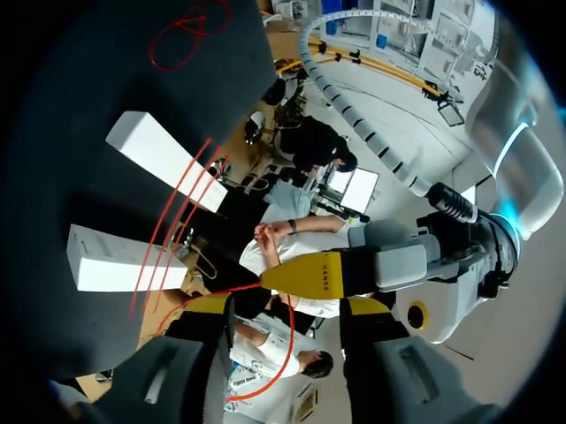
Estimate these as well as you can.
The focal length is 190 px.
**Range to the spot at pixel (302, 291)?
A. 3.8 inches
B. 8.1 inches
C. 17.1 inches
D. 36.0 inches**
A

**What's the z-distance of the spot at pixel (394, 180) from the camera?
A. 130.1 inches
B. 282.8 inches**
A

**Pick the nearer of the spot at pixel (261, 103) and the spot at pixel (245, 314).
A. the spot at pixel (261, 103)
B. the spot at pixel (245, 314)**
B

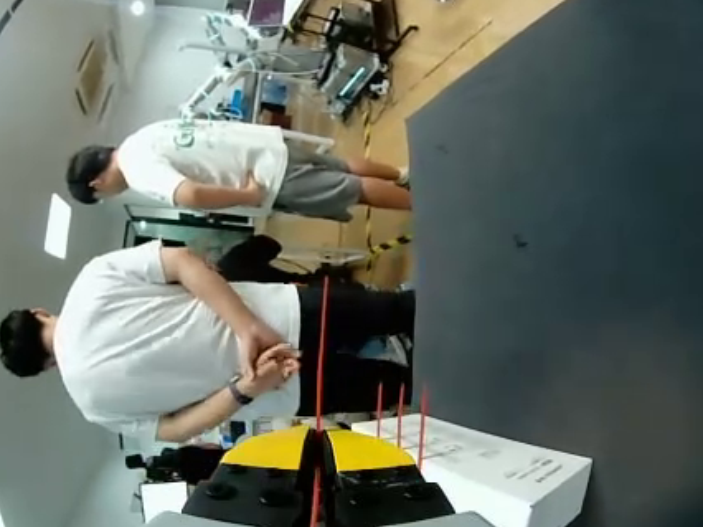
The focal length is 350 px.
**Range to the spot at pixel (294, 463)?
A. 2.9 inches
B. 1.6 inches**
A

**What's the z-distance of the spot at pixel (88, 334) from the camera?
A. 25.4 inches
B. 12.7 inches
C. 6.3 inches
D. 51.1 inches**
A

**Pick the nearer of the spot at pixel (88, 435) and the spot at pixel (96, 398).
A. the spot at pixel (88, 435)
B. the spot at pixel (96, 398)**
B

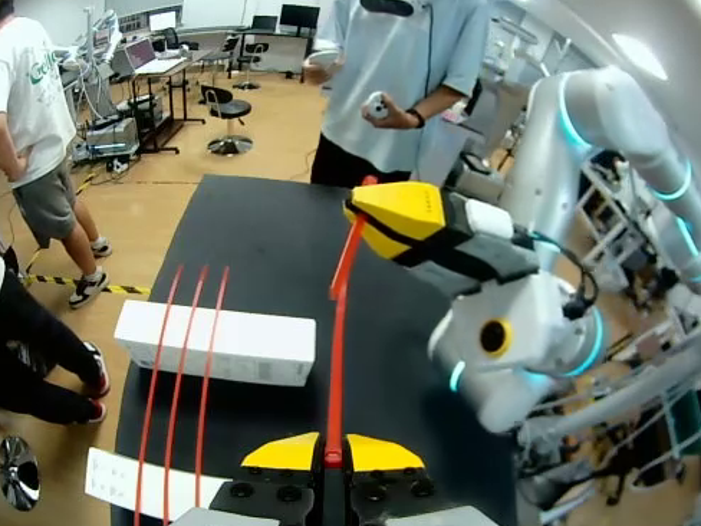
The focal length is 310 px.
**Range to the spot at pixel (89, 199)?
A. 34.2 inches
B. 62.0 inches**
B

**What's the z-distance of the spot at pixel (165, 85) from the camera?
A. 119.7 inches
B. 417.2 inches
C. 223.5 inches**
A

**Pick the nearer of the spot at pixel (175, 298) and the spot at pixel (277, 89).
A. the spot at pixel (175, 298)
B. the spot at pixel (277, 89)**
A

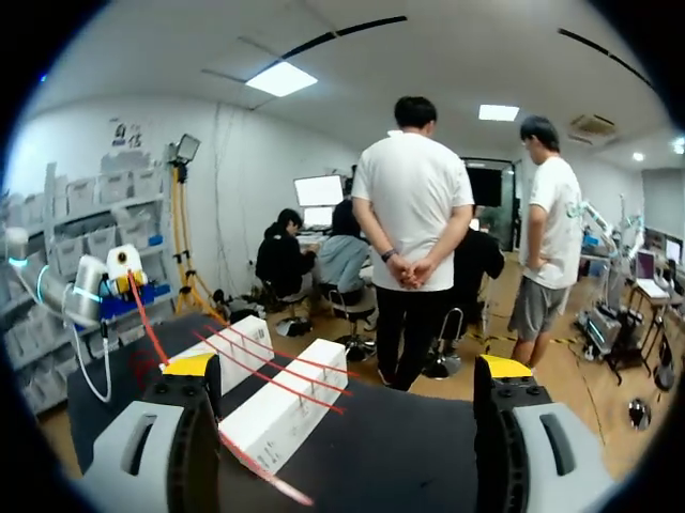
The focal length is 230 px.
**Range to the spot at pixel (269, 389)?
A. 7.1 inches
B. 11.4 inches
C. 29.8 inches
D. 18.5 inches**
B

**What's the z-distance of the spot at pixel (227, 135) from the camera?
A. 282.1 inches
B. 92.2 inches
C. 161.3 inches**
B

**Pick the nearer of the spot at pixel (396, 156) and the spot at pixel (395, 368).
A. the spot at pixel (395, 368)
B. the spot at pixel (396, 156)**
B

